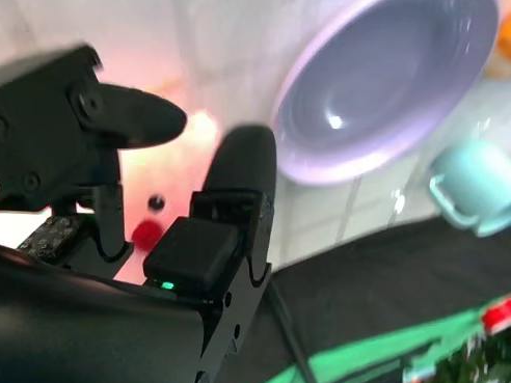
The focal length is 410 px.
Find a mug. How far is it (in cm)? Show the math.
Pixel: (482, 186)
Edge pixels: (447, 219), (508, 157)
Apparent size = sqrt((508 - 447)^2 + (219 - 157)^2) = 87 px
Real size: about 9.9 cm
Depth = focal length * real size / apparent size = 410 * 9.9 / 87 = 46.7 cm
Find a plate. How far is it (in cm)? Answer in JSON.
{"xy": [388, 70], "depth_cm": 34.6}
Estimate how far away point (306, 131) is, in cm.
36.7
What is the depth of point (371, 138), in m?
0.401
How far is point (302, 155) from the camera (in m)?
0.377
